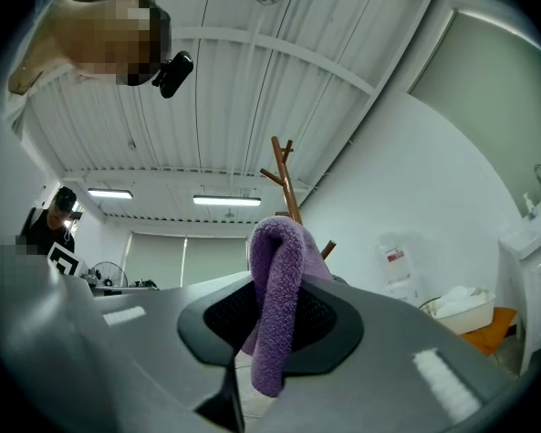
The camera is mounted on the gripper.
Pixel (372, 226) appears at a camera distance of 1.40 m.
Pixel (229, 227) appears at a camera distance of 3.75 m.
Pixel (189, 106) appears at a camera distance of 1.18 m.
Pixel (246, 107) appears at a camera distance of 1.31 m.
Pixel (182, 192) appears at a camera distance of 2.43 m.
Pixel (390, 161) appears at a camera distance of 1.13 m.
